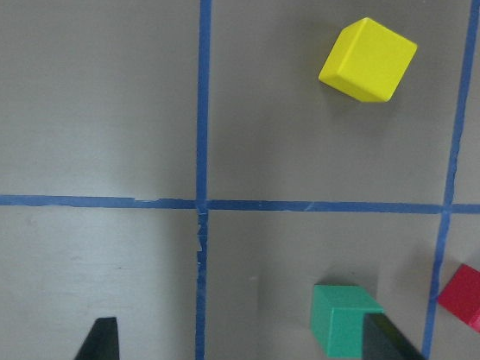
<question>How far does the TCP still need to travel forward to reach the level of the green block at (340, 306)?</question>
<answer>That'd be 19.1 centimeters.</answer>
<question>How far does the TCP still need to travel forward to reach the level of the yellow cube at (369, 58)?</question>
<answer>That'd be 17.3 centimeters.</answer>
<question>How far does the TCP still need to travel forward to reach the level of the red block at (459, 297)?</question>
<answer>That'd be 22.6 centimeters.</answer>
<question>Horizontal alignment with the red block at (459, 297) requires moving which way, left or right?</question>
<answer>Pretty sure it's right.</answer>
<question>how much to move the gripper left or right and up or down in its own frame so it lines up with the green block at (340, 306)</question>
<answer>The alignment correction needed for the green block at (340, 306) in gripper coordinates is 10.6 centimeters right and 7.7 centimeters down.</answer>
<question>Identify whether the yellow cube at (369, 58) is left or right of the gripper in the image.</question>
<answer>My answer: right.</answer>
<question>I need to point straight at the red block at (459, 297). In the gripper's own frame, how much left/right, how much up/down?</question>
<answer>The sideways and vertical offset from the gripper's axis to the red block at (459, 297) is 23.5 centimeters right and 8.4 centimeters down.</answer>
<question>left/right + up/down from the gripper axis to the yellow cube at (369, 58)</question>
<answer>The gripper should go 11.6 centimeters right and 13.5 centimeters up.</answer>
